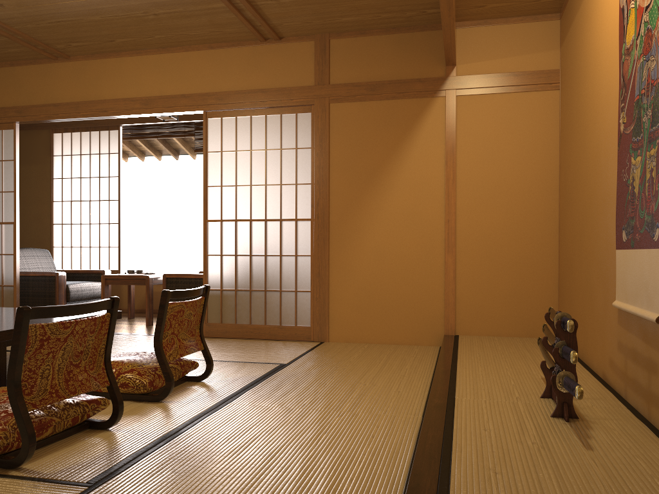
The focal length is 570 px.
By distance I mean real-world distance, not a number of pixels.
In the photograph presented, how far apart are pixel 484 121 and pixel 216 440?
320cm

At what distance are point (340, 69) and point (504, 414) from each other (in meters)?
3.24

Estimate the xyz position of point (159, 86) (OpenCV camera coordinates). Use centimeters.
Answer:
(-148, -150, 497)

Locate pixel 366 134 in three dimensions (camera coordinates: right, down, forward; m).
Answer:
(0.30, -0.99, 4.56)

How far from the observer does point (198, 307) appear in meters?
3.09

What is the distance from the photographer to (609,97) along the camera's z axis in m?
2.79

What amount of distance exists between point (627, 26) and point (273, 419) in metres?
2.29

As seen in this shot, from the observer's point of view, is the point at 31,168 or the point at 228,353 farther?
the point at 31,168

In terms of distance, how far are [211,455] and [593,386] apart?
180 cm

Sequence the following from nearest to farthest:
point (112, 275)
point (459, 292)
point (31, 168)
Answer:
point (459, 292) < point (112, 275) < point (31, 168)

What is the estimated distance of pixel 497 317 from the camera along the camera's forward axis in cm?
434

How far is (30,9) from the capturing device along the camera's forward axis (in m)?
4.18

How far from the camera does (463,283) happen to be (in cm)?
439

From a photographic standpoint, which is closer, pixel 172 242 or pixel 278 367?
pixel 278 367

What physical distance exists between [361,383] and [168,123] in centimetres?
482

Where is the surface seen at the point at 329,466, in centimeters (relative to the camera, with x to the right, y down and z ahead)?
(0, 71, 194)

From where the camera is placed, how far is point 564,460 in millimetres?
1742

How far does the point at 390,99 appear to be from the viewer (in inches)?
177

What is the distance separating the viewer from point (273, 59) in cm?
473

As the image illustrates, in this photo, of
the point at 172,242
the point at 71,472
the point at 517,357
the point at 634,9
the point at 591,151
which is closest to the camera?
the point at 71,472

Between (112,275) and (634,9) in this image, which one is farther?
(112,275)

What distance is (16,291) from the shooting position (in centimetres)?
535

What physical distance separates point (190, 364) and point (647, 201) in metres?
2.39
